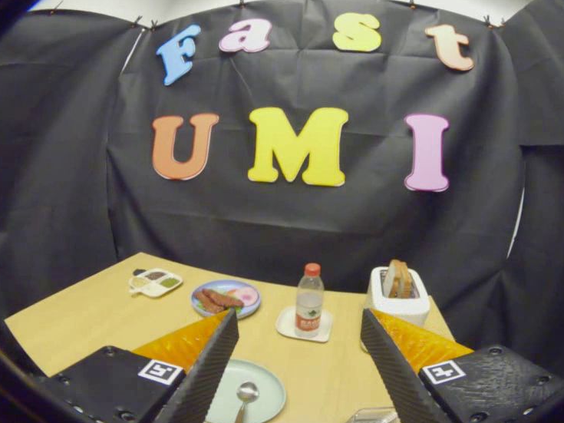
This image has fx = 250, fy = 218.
The small divided dish at <156, 281> is further than the bottle at <309, 299> by how much? Reply in plain English.
Just about 9.1 in.
Give me the direct distance from the small divided dish at <156, 281> to the bottle at <309, 299>. Reply in plain English.
I get 21.0 in.
Is pixel <481, 193> less than 40 in out from the lens?
Yes.
dist pixel <481, 193> to pixel <265, 192>? Reply in plain English.
~30.7 in
how far away is pixel <265, 192> from the camera in this shot
Reply in plain English.
Somewhere near 34.0 in.
Can you tell how far pixel <510, 250> is from the camera? Reply in plain English.
23.5 in from the camera.
Which is the more distant of pixel <185, 106> and pixel <359, 120>? Reply in plain English.
Looks like pixel <185, 106>.
